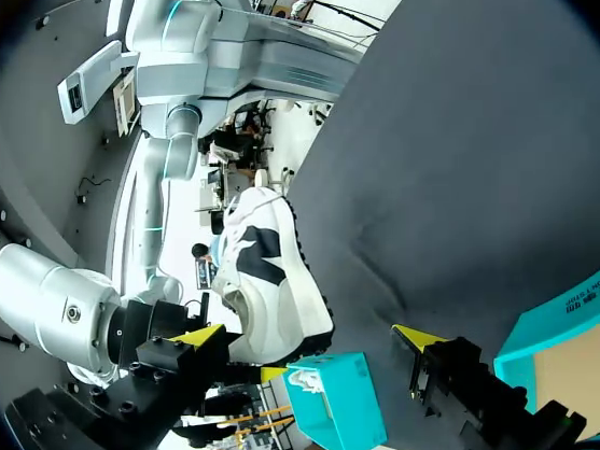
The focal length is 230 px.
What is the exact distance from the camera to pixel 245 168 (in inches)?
150.03

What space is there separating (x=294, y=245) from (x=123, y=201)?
3913 mm

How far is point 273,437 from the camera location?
1840mm

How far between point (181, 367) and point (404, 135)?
1.571 feet

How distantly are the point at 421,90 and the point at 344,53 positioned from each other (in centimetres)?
61.9

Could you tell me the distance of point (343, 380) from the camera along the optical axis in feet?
1.49

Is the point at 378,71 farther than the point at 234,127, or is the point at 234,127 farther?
the point at 234,127

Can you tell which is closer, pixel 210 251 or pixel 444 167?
pixel 444 167

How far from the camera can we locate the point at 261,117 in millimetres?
3726

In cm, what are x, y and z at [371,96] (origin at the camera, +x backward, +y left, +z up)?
(-47.0, -16.7, 31.6)

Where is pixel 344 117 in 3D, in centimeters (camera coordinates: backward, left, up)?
(-57.4, -11.9, 29.9)

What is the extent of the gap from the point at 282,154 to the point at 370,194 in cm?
280.8

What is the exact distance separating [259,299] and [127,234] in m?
4.06

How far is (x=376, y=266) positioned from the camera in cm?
48.8

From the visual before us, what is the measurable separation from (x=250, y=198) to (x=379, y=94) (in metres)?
0.38

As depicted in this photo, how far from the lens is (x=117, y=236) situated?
8.592 feet

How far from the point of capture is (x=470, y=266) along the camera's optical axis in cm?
28.1

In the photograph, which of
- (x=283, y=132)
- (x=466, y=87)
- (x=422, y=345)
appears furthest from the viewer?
(x=283, y=132)

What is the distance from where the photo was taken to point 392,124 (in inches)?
16.62

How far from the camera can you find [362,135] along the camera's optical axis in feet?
1.68

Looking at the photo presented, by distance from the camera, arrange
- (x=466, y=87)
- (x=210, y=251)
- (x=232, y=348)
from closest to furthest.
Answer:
1. (x=232, y=348)
2. (x=466, y=87)
3. (x=210, y=251)

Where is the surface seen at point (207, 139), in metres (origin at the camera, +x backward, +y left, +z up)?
(-3.560, 1.619, 1.519)

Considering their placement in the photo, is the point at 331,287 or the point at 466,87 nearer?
the point at 466,87
